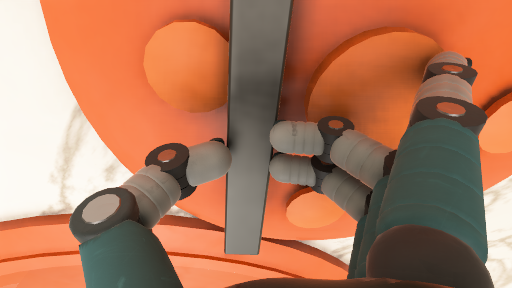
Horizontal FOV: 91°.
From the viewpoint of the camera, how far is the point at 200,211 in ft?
0.715

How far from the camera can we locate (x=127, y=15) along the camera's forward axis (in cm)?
12.2

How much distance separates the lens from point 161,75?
125mm

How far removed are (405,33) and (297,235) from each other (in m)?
0.193

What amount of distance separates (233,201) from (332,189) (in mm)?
64

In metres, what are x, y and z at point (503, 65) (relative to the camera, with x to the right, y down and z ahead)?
(0.140, -0.044, 0.143)

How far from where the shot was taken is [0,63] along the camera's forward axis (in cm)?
15.6

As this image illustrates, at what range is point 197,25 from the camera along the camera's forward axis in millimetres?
115

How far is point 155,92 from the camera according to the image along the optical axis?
14.7 centimetres

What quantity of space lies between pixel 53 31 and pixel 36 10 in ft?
0.069

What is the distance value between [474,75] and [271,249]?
0.782 feet

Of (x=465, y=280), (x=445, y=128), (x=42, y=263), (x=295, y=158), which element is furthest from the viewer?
(x=42, y=263)

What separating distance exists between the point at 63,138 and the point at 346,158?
0.671 ft

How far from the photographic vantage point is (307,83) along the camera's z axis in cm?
14.0

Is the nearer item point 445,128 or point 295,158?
point 445,128

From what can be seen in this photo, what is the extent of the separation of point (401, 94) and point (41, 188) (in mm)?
289

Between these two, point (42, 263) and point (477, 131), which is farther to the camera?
point (42, 263)

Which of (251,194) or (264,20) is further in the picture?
(251,194)

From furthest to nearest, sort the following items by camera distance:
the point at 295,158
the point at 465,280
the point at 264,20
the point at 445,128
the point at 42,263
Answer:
the point at 42,263 → the point at 295,158 → the point at 264,20 → the point at 445,128 → the point at 465,280

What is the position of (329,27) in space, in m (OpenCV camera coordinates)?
(0.036, -0.057, 0.124)

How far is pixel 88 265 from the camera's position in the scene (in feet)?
0.260

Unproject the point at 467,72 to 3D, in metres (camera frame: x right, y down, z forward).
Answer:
(0.078, -0.026, 0.093)

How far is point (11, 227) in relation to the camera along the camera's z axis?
0.241 metres
